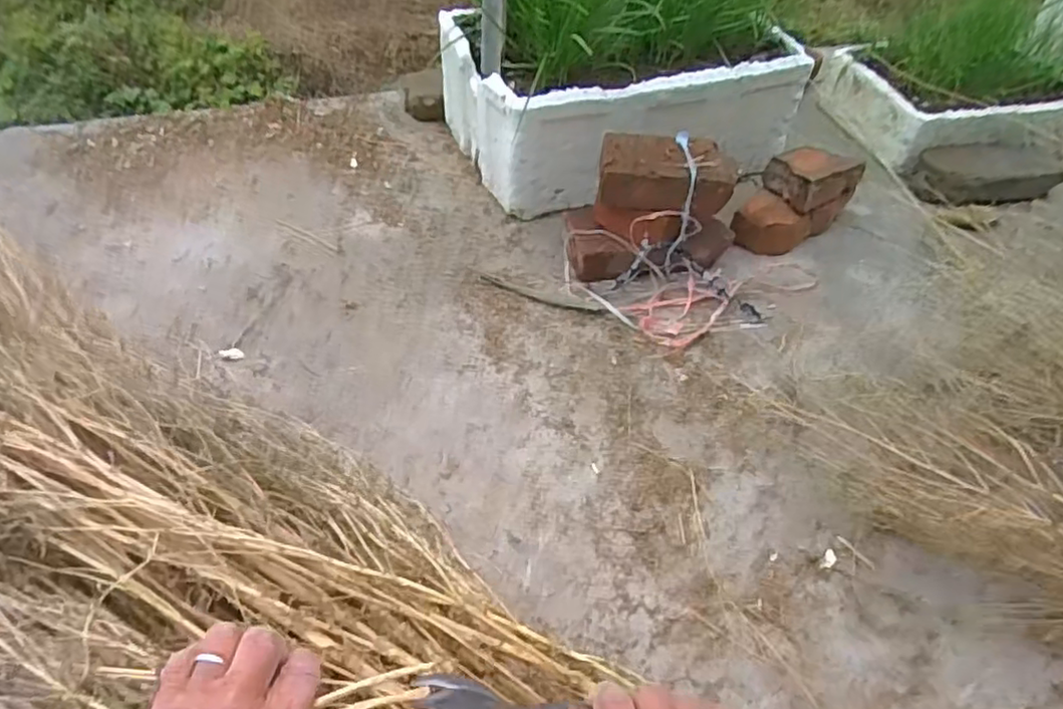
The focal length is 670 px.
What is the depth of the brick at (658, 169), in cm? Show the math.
Endpoints: (599, 169), (737, 180)
Actual size ≈ 18.9 cm
Size in the image = √((737 - 599)² + (180 - 169)²) = 138 px
Distance from the camera = focal length × actual size / size in the image = 670 × 18.9 / 138 = 91.8 cm
